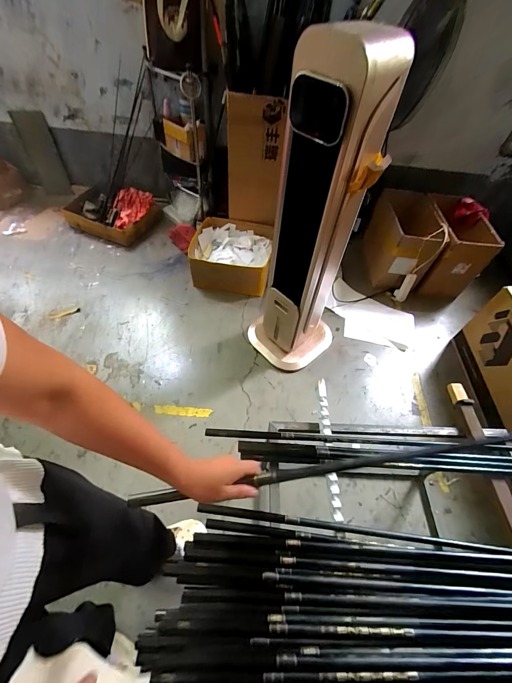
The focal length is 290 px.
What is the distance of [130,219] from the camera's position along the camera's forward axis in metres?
1.86

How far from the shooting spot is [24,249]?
1793 mm

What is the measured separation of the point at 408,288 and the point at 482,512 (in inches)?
43.04

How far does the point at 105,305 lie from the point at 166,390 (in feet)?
2.06

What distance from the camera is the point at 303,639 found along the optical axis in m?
0.52

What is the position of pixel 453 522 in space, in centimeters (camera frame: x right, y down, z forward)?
(73.6, 67.4, 109.6)

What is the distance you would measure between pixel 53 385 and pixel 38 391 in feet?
0.05

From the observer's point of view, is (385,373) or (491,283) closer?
(385,373)

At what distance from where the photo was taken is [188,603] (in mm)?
555

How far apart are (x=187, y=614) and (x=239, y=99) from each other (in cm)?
171.6

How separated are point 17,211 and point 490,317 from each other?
9.204 feet

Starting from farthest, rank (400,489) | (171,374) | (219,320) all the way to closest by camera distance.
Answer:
(219,320) → (171,374) → (400,489)

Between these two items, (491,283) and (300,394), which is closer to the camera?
(300,394)

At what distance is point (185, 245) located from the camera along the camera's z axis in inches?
72.06

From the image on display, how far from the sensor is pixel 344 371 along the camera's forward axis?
4.719 feet

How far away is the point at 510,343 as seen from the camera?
122.0 centimetres

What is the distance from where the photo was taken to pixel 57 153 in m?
1.96

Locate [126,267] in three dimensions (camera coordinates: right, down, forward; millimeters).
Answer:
(-777, -443, 1768)

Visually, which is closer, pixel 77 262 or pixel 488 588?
pixel 488 588

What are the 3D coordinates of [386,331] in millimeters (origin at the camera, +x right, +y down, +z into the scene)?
(700, -54, 1578)

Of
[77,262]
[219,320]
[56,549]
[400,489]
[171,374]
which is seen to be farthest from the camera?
[77,262]

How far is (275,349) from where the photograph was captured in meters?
1.47

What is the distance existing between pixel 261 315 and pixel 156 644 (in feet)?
4.28
